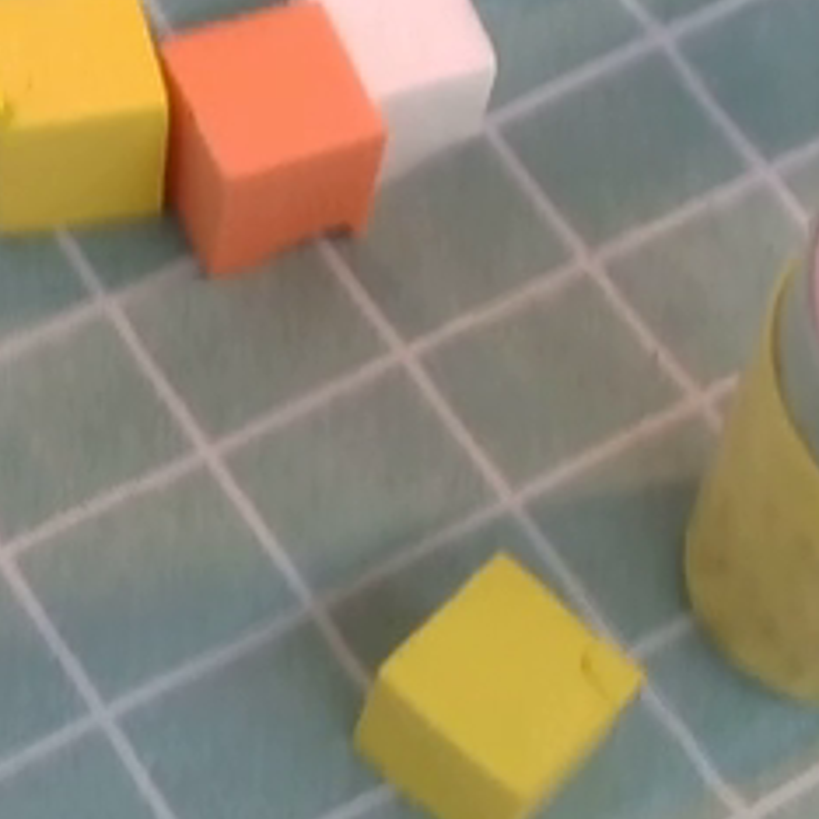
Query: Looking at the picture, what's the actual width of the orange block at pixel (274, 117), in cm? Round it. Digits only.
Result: 4
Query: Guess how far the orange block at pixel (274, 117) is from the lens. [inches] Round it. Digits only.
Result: 16
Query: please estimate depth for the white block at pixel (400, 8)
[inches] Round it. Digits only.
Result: 17
